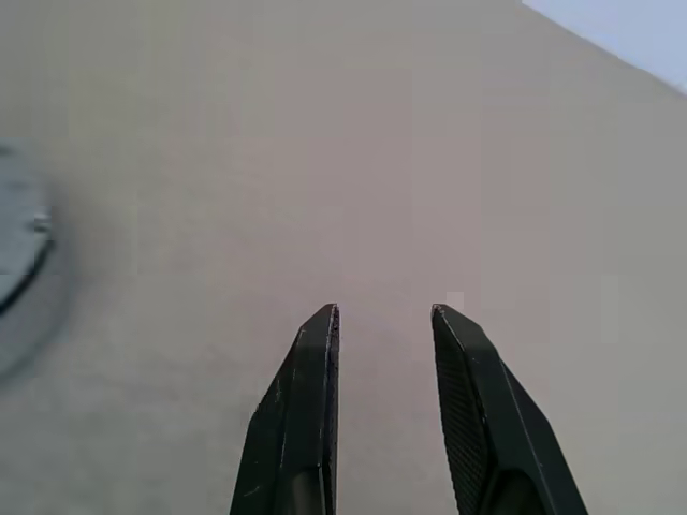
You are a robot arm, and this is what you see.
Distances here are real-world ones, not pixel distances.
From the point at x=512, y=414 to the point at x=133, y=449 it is 10.4 cm.
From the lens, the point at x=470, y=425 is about 7.0 cm away.
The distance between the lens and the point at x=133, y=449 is 11.9 cm.
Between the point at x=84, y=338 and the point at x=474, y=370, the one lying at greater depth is the point at x=84, y=338.
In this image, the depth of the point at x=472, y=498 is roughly 6.8 cm.
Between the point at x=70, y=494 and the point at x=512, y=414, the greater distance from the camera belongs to the point at x=70, y=494.
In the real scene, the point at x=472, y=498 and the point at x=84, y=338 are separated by 12.2 cm, point to point.
